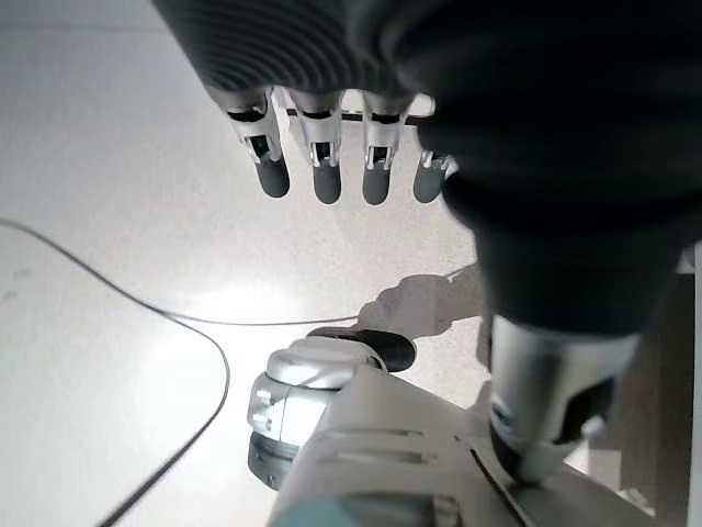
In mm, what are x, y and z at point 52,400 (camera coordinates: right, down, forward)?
(-547, 200, 633)

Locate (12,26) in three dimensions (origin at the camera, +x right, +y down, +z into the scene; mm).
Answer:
(-702, -562, 700)

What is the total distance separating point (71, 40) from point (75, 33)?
15 mm

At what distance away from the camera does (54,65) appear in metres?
0.687

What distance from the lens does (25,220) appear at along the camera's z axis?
66.4 centimetres

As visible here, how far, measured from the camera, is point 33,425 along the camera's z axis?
0.635 m

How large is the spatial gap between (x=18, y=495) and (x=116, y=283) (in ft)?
1.441

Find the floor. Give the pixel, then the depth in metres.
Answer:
[100,198], 0.657 metres

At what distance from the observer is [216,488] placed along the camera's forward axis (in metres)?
0.603

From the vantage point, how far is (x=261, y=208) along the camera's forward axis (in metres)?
0.640

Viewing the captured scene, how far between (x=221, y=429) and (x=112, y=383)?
221 mm

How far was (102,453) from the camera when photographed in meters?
0.621

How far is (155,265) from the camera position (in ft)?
2.105

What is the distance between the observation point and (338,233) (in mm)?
643

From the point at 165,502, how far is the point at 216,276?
414mm
